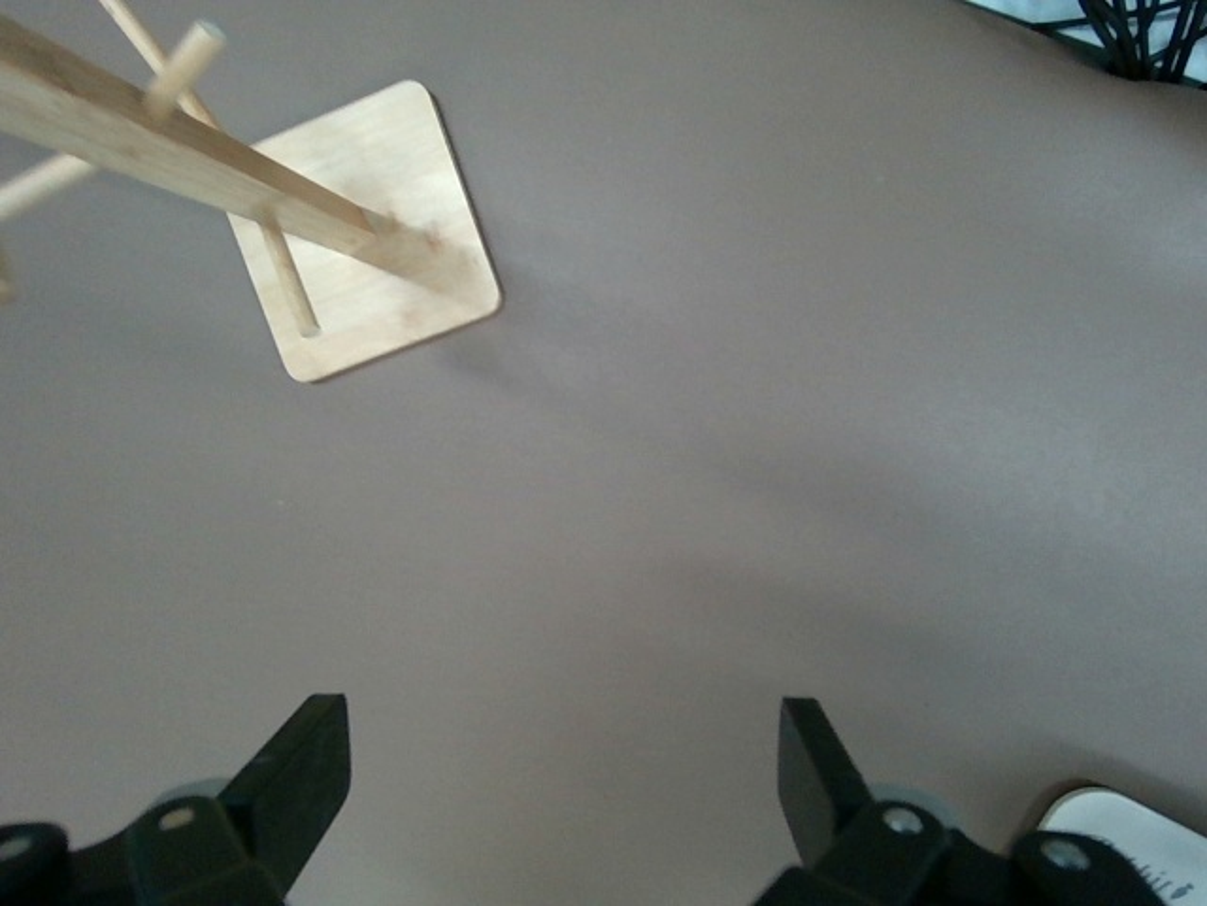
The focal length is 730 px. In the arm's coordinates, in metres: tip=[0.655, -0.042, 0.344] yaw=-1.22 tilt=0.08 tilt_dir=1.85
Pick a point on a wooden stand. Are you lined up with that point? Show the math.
Wooden stand: pixel (361, 234)
Spot straight below the gripper: (634, 508)
Error right in the picture ≈ -0.174 m
Error up in the picture ≈ 0.186 m
Picture right, in the arm's axes = (cos(yaw), sin(yaw)) = (cos(-1.22), sin(-1.22)) = (0.344, -0.939)
Picture up, in the arm's axes = (-sin(yaw), cos(yaw)) = (0.939, 0.344)
Move = error right × picture right + error up × picture up = -0.174 × (0.344, -0.939) + 0.186 × (0.939, 0.344) = (0.115, 0.227) m
Target = tip + move = (0.655, -0.042) + (0.115, 0.227) = (0.770, 0.185) m
Distance to move = √(0.115² + 0.227²) = 0.254 m
Lined up (within 0.02 m)? 0.254 ≥ 0.02, so no
